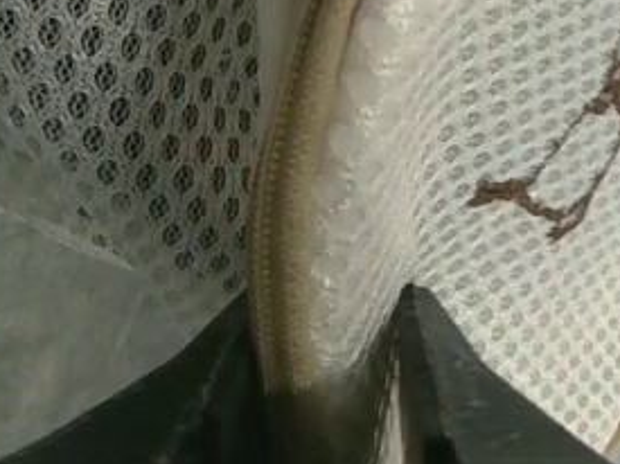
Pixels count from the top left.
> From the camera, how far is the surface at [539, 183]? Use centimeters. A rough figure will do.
15 cm
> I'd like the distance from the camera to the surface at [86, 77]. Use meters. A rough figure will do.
0.13 m
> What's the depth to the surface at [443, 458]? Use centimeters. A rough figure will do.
8 cm
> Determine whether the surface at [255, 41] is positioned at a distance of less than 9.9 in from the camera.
yes
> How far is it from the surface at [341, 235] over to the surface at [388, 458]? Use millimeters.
37 mm
